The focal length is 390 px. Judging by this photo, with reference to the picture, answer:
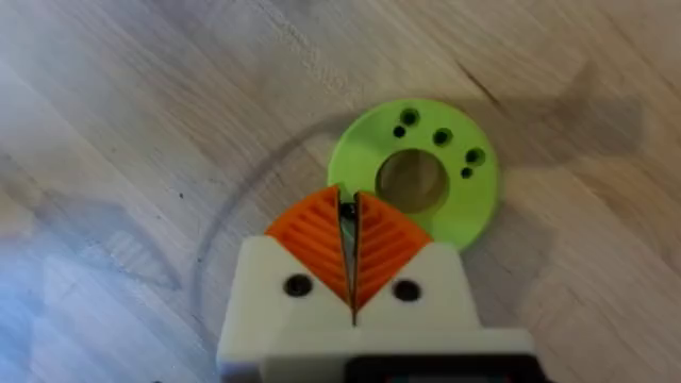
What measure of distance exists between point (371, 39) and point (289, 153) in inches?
3.07

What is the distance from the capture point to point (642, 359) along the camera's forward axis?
220 millimetres

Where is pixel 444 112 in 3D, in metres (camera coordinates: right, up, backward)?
(0.050, 0.037, -0.195)

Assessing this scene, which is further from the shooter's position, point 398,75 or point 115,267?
point 115,267

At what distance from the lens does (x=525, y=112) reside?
8.23 inches

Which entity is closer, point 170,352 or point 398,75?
point 398,75

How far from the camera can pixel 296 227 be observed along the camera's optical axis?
187 mm

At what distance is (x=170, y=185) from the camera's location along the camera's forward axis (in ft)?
0.777

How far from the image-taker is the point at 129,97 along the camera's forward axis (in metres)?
0.232

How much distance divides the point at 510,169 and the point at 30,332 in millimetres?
326

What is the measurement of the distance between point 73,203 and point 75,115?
0.055 metres

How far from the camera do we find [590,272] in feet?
0.710

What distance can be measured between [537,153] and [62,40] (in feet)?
0.928

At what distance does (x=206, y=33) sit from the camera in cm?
22.2

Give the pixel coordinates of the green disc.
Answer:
(413, 175)

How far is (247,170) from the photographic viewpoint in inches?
9.06

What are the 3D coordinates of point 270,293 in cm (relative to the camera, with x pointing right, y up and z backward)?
(-3.0, -4.3, -15.5)

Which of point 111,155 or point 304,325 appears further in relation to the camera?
point 111,155
